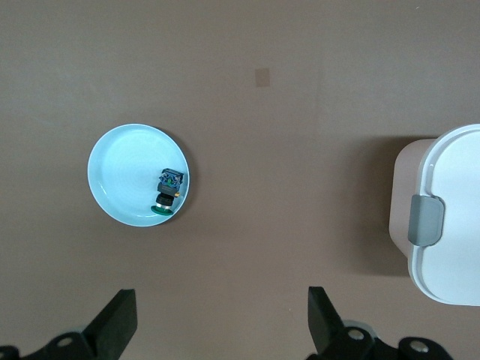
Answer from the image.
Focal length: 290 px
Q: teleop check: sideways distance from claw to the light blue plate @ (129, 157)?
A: 19.5 cm left
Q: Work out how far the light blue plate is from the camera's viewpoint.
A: 52.4 cm
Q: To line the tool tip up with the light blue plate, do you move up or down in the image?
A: Up
